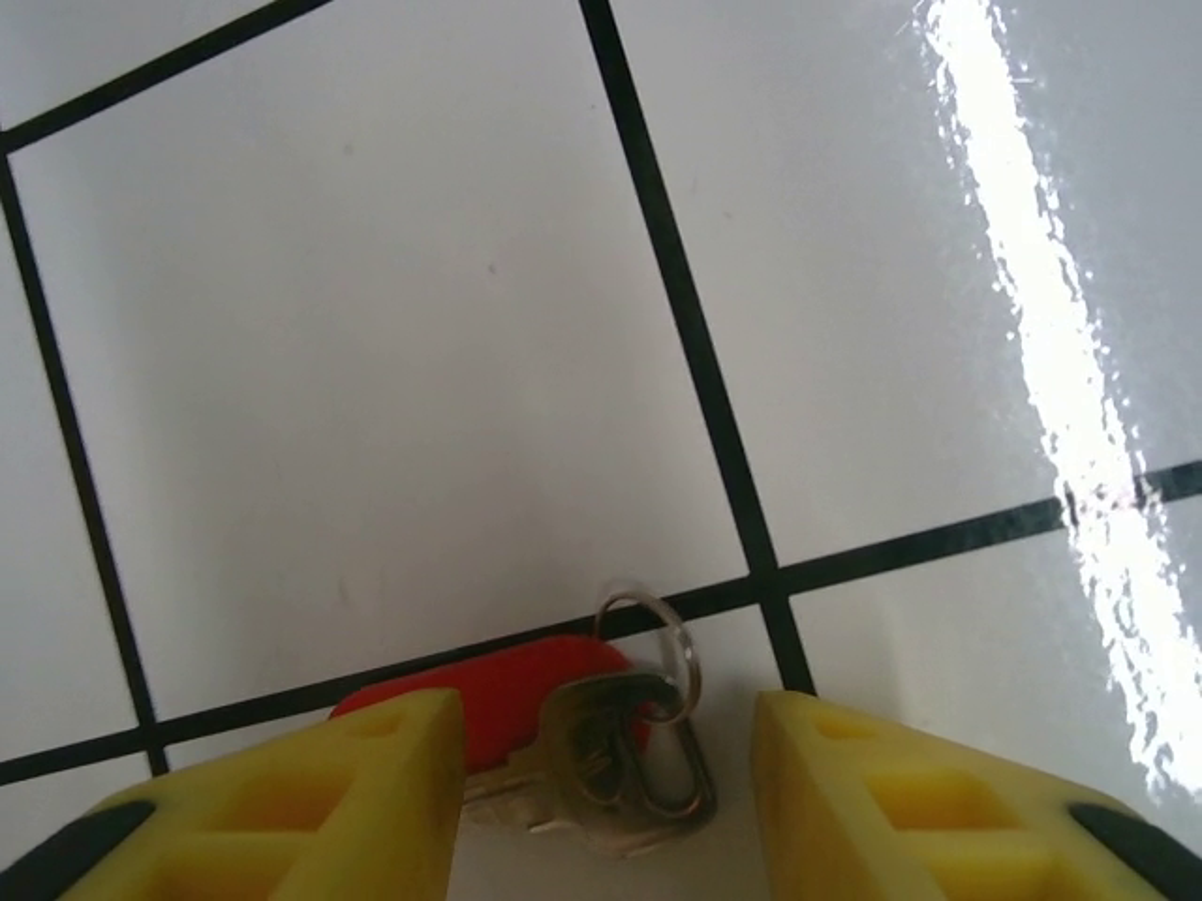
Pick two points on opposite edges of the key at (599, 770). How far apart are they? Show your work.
Real size ~ 3.5 cm
Edges: (471, 819), (694, 735)
Size in the image = sqrt((694 - 471)**2 + (819 - 735)**2) = 238 px
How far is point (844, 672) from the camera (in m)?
0.095
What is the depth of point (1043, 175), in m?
0.088
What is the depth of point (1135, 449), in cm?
8.7
